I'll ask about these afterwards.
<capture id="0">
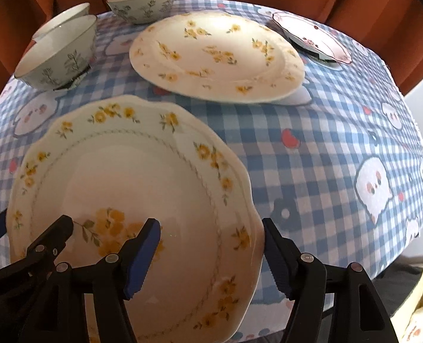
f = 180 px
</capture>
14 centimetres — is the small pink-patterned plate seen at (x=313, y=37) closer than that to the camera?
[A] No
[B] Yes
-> [A]
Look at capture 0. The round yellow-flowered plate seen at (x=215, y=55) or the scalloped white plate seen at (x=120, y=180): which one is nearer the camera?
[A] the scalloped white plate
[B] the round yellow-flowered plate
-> [A]
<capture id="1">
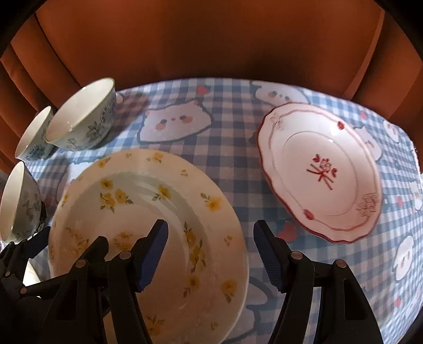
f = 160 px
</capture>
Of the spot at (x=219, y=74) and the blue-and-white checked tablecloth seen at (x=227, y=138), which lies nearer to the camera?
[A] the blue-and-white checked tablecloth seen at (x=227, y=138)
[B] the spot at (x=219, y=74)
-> [A]
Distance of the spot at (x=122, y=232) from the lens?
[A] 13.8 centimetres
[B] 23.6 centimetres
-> [A]
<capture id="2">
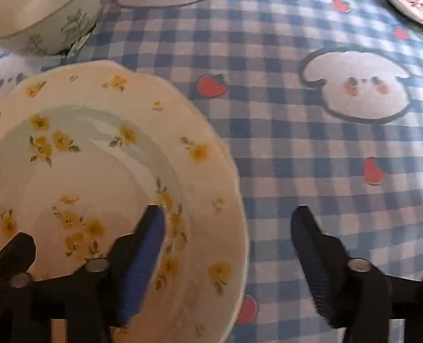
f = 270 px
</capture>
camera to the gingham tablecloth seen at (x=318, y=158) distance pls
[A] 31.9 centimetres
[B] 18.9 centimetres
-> [B]
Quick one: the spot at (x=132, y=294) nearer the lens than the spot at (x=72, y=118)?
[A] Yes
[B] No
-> [A]
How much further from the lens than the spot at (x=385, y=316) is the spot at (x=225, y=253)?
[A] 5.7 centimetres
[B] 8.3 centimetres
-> [B]
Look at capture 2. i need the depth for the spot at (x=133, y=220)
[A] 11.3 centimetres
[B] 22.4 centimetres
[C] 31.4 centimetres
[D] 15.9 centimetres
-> [D]
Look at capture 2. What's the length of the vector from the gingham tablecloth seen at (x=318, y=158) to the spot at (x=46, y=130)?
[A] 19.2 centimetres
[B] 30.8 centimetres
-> [A]
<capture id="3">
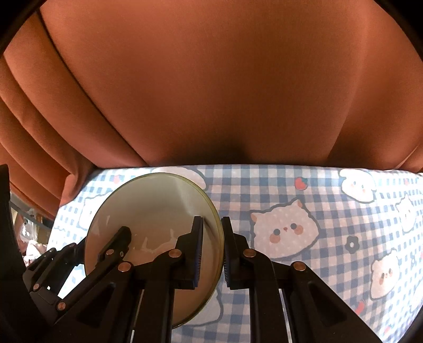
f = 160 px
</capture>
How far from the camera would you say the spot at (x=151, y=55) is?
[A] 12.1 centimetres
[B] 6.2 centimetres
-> [A]
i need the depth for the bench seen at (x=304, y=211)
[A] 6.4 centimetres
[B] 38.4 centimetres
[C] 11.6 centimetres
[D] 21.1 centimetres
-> [D]
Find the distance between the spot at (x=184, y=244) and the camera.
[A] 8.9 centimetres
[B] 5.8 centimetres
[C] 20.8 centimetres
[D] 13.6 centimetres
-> [A]
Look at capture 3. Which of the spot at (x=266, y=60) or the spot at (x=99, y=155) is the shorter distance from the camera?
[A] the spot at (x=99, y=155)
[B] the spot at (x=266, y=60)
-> [B]
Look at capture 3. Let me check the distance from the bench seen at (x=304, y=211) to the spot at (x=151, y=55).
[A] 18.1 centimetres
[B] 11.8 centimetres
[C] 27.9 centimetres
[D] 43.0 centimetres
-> [C]
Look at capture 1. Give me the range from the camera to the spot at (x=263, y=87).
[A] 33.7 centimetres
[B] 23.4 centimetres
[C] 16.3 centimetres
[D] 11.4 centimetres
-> [B]
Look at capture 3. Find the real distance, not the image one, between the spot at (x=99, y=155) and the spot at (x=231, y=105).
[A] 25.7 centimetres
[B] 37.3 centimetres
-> [A]
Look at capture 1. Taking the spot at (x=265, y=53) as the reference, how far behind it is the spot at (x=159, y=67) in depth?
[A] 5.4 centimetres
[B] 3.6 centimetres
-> [B]
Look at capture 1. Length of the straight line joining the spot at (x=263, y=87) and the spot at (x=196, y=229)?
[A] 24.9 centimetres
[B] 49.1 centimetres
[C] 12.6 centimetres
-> [A]
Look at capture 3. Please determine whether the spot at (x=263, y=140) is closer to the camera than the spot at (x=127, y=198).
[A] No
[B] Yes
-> [A]
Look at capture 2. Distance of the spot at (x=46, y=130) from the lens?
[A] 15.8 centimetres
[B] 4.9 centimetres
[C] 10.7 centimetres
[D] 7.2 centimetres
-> [A]
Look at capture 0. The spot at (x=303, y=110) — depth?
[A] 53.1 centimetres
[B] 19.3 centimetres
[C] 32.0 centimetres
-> [B]
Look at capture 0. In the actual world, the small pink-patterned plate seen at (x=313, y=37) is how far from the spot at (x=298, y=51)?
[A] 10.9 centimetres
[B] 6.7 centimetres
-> [A]
